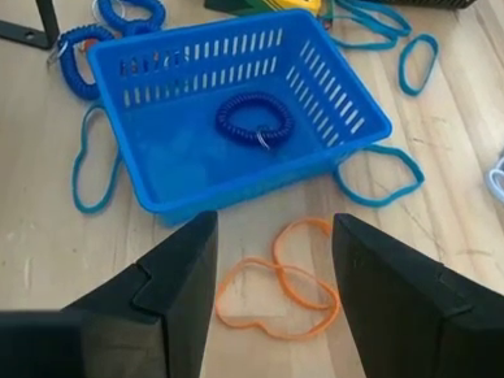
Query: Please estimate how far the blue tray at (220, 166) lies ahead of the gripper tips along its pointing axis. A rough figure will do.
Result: The blue tray at (220, 166) is 16 centimetres ahead.
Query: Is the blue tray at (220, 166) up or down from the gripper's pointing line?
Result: Move the gripper down.
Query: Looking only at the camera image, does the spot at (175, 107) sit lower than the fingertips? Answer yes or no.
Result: No.
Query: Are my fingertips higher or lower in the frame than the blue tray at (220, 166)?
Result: In the frame, the fingertips appear lower than the blue tray at (220, 166).
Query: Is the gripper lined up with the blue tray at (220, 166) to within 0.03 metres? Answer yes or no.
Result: No
